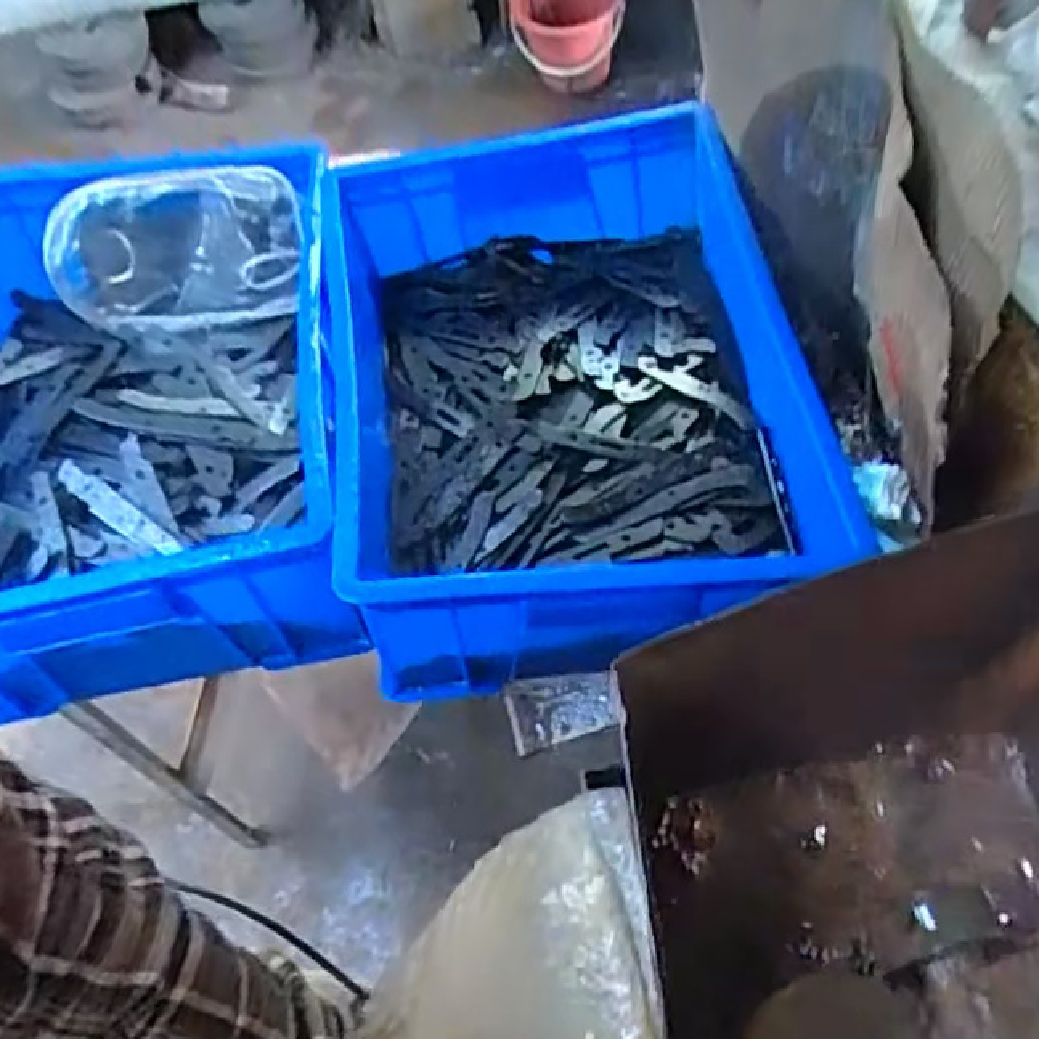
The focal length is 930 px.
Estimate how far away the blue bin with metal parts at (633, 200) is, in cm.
63.7
